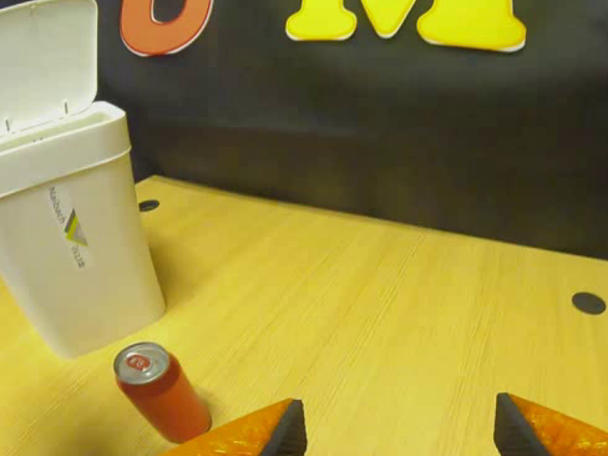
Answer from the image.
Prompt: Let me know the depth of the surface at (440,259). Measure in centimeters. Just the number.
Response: 60.9

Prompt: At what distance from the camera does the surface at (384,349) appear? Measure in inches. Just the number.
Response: 17.5

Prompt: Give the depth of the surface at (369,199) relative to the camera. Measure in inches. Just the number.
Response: 27.5

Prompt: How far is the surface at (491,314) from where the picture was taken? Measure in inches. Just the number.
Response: 18.9

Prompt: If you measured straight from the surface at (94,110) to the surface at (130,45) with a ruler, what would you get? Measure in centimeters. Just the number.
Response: 40.6

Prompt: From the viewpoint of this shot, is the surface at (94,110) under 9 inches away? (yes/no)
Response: No

